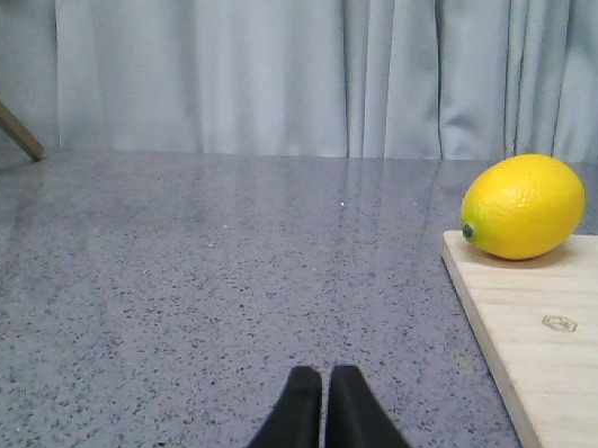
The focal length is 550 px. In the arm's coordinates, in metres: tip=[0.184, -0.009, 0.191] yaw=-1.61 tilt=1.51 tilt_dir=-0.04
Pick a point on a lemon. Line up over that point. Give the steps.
Lemon: at (521, 208)
Spot straight below the gripper: below the image
Offset right in the image ≈ 0.126 m
Offset up in the image ≈ 0.227 m
Image right, in the arm's axes = (cos(yaw), sin(yaw)) = (cos(-1.61), sin(-1.61)) = (-0.039, -0.999)
Image up, in the arm's axes = (-sin(yaw), cos(yaw)) = (0.999, -0.039)
Move = offset right * image right + offset up * image up = 0.126 * (-0.039, -0.999) + 0.227 * (0.999, -0.039) = (0.222, -0.135) m
Goal = tip + move = (0.184, -0.009) + (0.222, -0.135) = (0.406, -0.144) m
Distance to move = sqrt(0.222^2 + (-0.135)^2) = 0.260 m
Lined up to begin with (within 0.02 m)? 0.260 >= 0.02, so no
